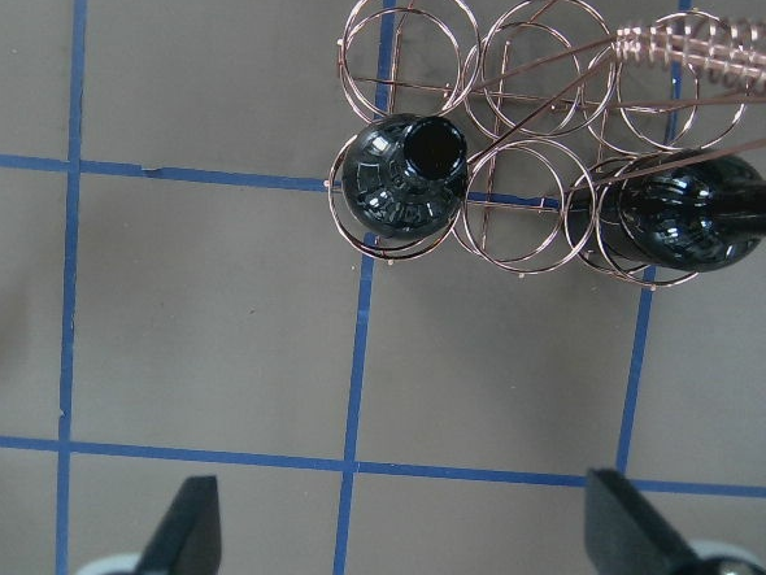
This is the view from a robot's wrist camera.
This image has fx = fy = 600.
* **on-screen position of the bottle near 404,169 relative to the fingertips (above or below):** above
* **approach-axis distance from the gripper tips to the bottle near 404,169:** 9 cm
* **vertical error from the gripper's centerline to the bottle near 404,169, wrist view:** 9 cm up
